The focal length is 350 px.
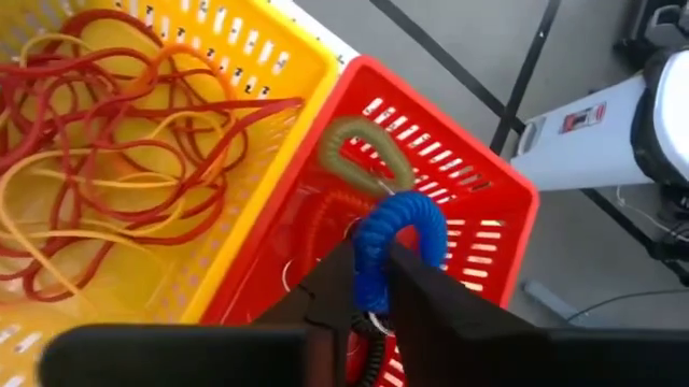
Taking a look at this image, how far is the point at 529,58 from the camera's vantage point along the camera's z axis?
5.631 feet

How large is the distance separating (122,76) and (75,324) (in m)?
0.102

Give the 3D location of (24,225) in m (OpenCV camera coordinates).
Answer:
(-0.115, 0.011, 0.125)

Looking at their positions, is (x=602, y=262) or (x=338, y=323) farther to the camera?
(x=602, y=262)

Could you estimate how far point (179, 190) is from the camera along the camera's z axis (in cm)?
14.0

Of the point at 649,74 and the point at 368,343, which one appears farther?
the point at 649,74

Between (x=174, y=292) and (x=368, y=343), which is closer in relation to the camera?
(x=174, y=292)

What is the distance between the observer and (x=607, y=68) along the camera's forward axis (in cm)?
197.3

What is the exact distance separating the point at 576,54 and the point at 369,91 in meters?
2.258

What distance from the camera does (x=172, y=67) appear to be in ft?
0.514

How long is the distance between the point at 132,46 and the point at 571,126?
1.608 metres

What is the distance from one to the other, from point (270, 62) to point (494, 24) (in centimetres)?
184.6

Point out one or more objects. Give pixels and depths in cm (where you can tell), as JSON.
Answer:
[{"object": "yellow bin", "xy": [230, 65], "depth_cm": 15.4}, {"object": "thick blue rubber band", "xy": [406, 220]}, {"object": "red mesh bin", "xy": [475, 184]}, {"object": "green band", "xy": [364, 151]}]

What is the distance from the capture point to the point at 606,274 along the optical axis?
176.0cm

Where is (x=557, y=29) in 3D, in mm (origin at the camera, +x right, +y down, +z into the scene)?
(1153, -887, 1839)

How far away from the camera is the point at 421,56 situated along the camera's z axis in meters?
1.434

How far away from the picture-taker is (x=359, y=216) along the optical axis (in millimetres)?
178

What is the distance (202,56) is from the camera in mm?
154
